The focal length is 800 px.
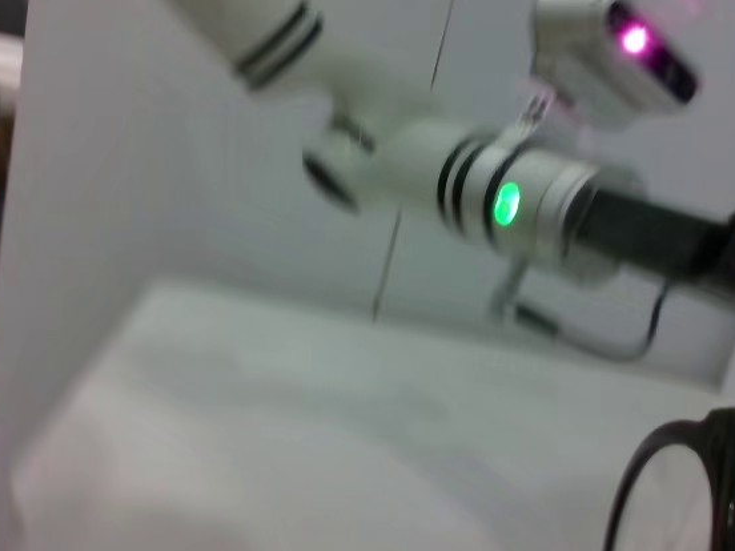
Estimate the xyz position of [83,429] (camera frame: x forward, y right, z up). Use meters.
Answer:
(0.447, -0.154, -0.083)

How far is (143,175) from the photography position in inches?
29.19

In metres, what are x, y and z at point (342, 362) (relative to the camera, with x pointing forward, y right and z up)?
(0.612, -0.019, -0.066)

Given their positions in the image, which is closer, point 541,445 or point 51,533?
point 51,533

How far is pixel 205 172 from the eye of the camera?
0.741 meters

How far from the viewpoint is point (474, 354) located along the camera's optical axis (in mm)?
692

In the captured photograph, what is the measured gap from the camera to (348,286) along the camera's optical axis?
0.773 metres

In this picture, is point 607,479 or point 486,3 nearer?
point 607,479

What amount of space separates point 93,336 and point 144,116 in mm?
220

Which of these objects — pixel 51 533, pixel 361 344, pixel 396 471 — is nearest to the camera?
pixel 51 533

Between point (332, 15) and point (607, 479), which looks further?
point (332, 15)

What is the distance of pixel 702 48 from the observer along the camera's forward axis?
710mm

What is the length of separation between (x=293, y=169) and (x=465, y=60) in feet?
0.600

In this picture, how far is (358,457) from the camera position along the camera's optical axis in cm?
49.5

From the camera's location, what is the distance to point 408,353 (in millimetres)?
657

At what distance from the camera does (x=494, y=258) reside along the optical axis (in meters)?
0.767

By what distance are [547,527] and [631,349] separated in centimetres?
35.2

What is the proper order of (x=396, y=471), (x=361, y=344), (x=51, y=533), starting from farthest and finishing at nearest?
(x=361, y=344), (x=396, y=471), (x=51, y=533)

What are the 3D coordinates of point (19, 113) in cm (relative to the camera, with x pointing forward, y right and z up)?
(72.9, -30.7, 14.3)

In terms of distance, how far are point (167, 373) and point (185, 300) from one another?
12.3cm

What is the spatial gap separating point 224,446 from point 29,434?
0.445 m

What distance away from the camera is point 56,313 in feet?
2.573

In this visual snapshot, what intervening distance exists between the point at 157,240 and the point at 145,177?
0.059m
